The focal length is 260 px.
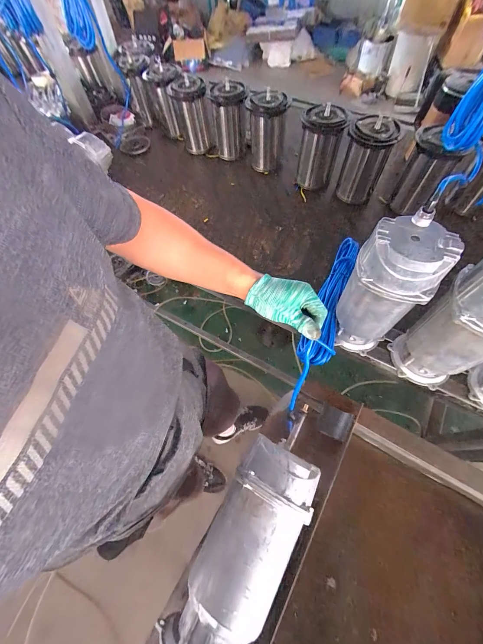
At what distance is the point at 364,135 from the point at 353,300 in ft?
1.805

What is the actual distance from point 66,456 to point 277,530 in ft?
1.049

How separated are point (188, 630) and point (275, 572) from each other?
0.436 feet

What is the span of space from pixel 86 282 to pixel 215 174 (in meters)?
1.033

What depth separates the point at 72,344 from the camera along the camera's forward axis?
0.664ft

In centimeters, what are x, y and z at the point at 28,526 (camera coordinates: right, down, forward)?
(-15.4, 14.9, 19.0)

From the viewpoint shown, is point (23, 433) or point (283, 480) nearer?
point (23, 433)

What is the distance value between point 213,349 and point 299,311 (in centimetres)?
113.7

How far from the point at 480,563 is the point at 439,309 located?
513mm

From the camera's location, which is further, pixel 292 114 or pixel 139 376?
pixel 292 114

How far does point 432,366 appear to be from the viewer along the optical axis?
20.11 inches

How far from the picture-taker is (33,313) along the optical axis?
0.178 metres

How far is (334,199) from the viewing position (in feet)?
2.957

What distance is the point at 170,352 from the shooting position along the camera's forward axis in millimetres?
359

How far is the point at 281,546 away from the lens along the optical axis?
1.234 ft

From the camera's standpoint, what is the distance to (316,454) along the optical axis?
541 mm

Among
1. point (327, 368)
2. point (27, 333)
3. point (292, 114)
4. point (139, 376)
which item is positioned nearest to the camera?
point (27, 333)

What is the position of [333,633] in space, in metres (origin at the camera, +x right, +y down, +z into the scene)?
(0.165, 0.560, 0.471)

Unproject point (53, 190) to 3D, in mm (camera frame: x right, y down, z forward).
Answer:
(-159, -111, 222)

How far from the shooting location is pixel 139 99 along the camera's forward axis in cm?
114.2

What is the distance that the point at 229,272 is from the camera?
419mm

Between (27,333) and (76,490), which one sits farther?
(76,490)

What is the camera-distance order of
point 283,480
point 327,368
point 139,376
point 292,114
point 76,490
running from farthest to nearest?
1. point 327,368
2. point 292,114
3. point 283,480
4. point 139,376
5. point 76,490
